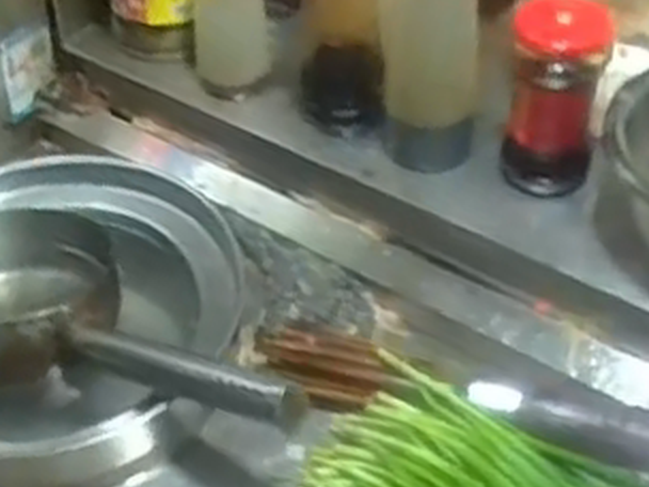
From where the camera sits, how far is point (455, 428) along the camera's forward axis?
81.3cm

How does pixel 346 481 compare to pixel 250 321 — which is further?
pixel 250 321

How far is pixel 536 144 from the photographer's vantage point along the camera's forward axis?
90.6cm

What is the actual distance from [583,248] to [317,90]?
0.251 meters

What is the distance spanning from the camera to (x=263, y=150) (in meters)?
1.001

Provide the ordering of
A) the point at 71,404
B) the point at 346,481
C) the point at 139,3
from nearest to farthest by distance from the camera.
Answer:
the point at 346,481
the point at 71,404
the point at 139,3

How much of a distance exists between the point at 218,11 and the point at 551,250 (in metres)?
0.343

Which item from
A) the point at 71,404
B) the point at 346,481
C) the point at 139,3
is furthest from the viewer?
the point at 139,3

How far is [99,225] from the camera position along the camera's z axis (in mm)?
975

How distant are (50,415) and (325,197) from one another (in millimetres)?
281

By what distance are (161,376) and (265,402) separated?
0.099m

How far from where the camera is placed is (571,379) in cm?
87.6

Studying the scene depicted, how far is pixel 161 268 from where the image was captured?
0.973 meters

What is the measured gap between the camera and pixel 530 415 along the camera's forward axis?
0.829 m

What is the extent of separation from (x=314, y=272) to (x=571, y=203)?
197 mm

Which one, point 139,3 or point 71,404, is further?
point 139,3

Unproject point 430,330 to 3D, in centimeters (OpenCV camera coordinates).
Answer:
(7.9, 6.5, 92.2)

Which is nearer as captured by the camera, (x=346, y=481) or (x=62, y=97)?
(x=346, y=481)

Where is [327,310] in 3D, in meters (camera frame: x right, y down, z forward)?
(0.001, 0.051, 0.918)

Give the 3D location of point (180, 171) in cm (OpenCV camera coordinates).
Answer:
(-12.9, -6.4, 105.7)

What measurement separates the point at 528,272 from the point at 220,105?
0.307 metres

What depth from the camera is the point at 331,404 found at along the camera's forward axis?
86.4 centimetres

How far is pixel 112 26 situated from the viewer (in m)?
1.113
